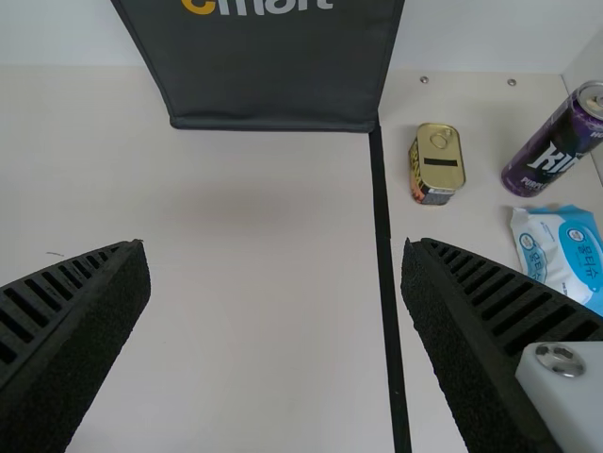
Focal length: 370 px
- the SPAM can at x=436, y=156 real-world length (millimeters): 108
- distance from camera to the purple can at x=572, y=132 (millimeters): 388
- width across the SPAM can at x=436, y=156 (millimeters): 65
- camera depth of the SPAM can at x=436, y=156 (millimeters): 470
